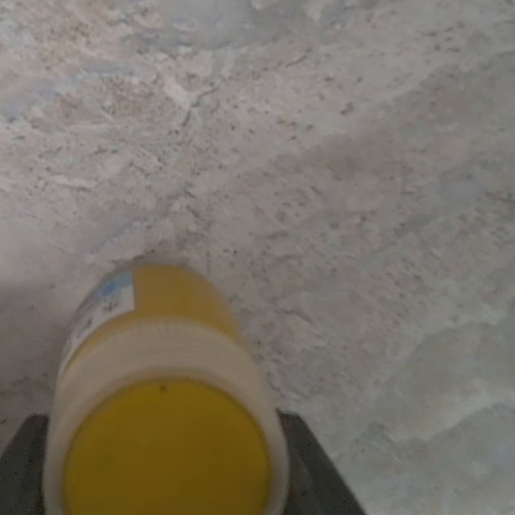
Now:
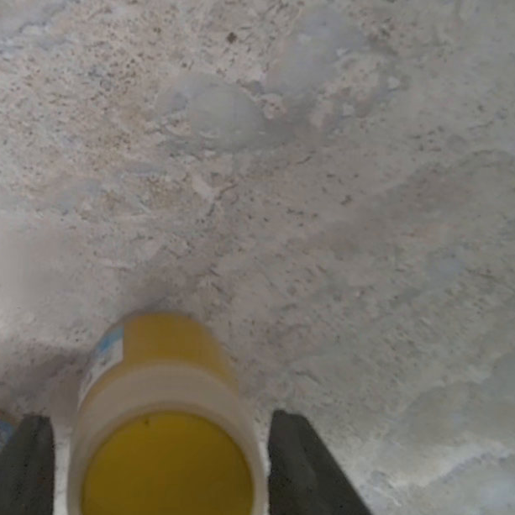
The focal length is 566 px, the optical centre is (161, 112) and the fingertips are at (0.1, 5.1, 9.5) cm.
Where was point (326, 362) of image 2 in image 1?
[319, 299]
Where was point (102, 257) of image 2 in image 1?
[57, 174]
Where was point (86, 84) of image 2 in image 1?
out of view
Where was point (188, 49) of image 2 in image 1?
out of view
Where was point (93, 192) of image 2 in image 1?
[45, 96]
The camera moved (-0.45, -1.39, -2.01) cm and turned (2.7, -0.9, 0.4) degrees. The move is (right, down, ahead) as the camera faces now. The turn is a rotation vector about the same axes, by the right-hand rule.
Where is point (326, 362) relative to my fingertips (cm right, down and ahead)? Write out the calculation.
Match in image 1: (319, 299)
Lens distortion: small, but non-square pixels can throw off triangulation
Estimated depth ≈ 12.8 cm
Right of the camera ≈ 3.7 cm
Down from the camera ≈ 5.3 cm
Offset = (right, down, depth) - fingertips = (3.7, 5.3, 12.8) - (0.1, 5.1, 9.5) = (3.6, 0.2, 3.3) cm
Between the fingers? no
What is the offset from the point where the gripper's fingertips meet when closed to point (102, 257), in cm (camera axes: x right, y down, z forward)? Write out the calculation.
Match in image 1: (57, 174)
Lens distortion: small, but non-square pixels can throw off triangulation
Estimated depth ≈ 12.3 cm
Right of the camera ≈ -1.3 cm
Down from the camera ≈ 2.9 cm
Offset = (right, down, depth) - fingertips = (-1.3, 2.9, 12.3) - (0.1, 5.1, 9.5) = (-1.4, -2.2, 2.8) cm
Between the fingers? no
